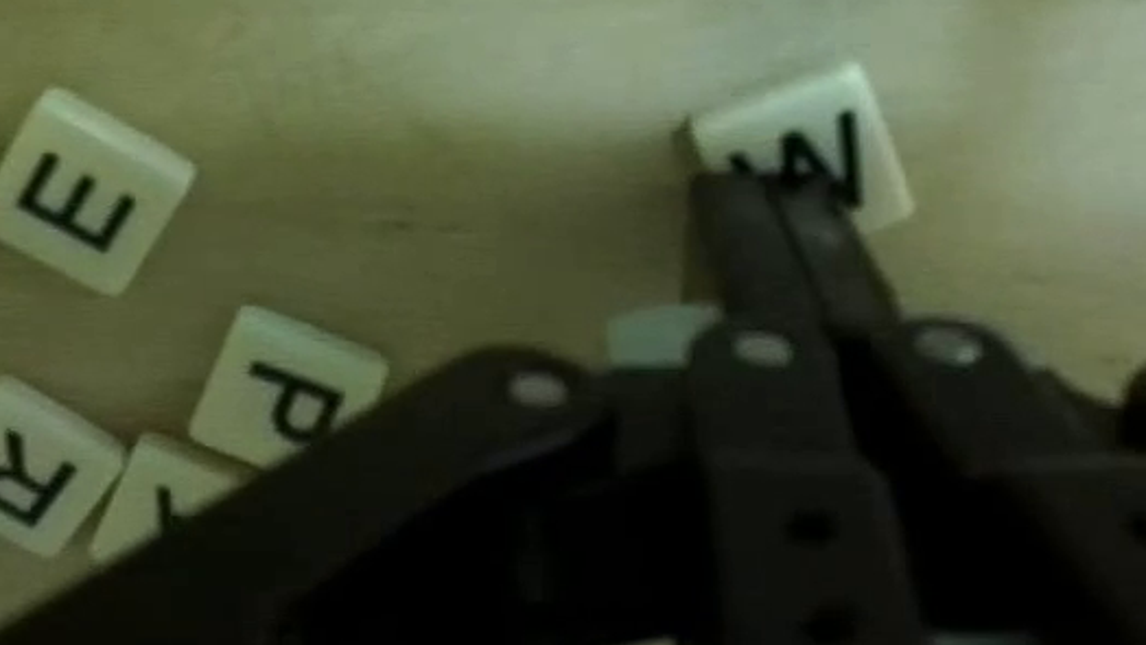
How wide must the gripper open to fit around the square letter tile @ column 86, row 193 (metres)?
about 0.019 metres

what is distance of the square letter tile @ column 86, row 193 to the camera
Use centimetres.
about 17.9 centimetres

